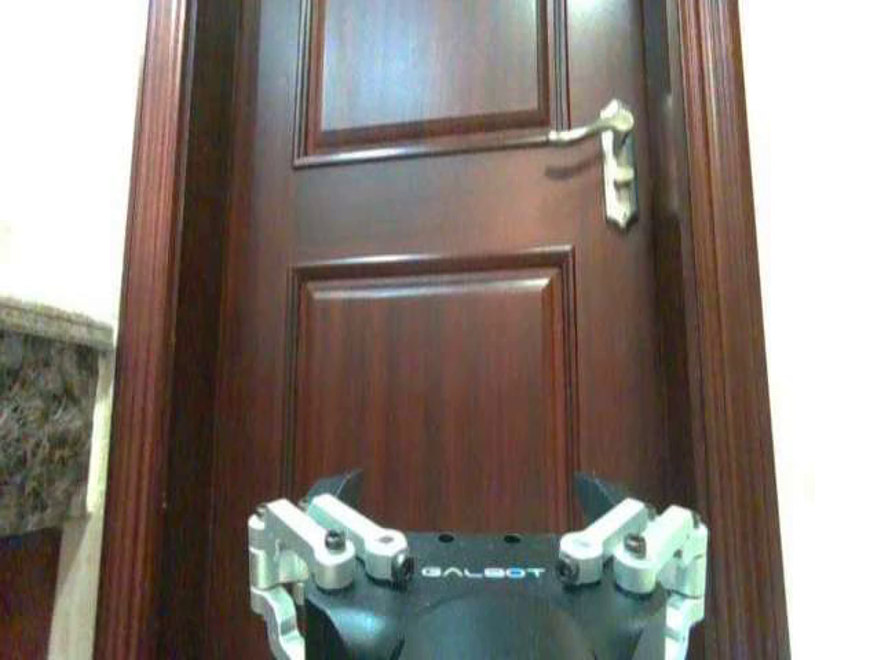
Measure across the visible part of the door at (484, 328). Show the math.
Physical size ≈ 66.7 cm
Edges: (220, 328), (655, 328)
Size in pixels = 655 − 220 = 435 px
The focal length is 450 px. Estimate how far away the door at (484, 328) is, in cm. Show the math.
Depth = focal length × physical size ÷ size in pixels = 450 × 66.7 ÷ 435 = 69.0 cm
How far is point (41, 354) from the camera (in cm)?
54.0
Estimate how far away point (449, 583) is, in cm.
12.9
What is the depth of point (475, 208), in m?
0.689
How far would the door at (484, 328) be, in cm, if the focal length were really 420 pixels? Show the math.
Depth = focal length × physical size ÷ size in pixels = 420 × 66.7 ÷ 435 = 64.4 cm
